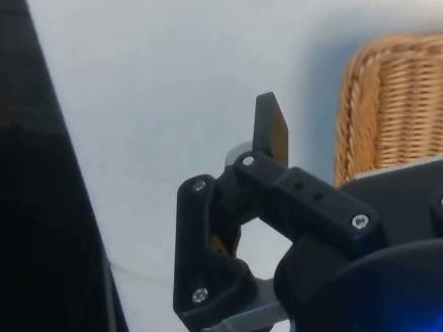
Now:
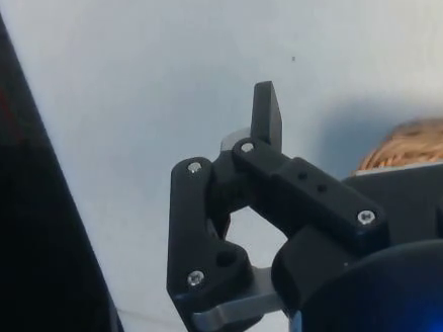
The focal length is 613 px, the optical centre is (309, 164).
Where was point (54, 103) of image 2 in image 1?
[47, 12]
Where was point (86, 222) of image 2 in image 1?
[76, 146]
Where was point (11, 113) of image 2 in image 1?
[4, 97]
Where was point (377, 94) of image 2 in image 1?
[367, 4]
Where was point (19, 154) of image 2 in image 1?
[10, 138]
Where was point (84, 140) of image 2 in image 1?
[76, 53]
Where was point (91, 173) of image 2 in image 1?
[82, 91]
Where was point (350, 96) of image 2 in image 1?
[340, 6]
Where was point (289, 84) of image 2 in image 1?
out of view
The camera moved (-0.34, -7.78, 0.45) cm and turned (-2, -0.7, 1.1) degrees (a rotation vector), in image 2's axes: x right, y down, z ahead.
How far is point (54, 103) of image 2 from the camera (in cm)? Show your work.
Same point in image 1: (47, 12)
Lens distortion: small
With the camera's turn undone = (47, 12) rotated by (2, 0.7, -1.1) degrees = (50, -5)
Shift in y = -5 - 103 = -108 px
Pixels from centre = -5 - 164 = -169 px
Depth = (focal length * move down - pixels from centre * move ahead) / shift = (613 * (-7.78) - (-169) * 0.45) / (-108) = (-4769.14 - (-76.05)) / (-108) = -4693.09 / (-108) = 43.5 cm
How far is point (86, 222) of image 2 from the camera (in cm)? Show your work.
Same point in image 1: (76, 146)
Lens distortion: small
With the camera's turn undone = (76, 146) rotated by (2, 0.7, -1.1) degrees = (84, 129)
Shift in y = 129 - 222 = -93 px
Pixels from centre = 129 - 164 = -35 px
Depth = (focal length * move down - pixels from centre * move ahead) / shift = (613 * (-7.78) - (-35) * 0.45) / (-93) = (-4769.14 - (-15.75)) / (-93) = -4753.39 / (-93) = 51.1 cm
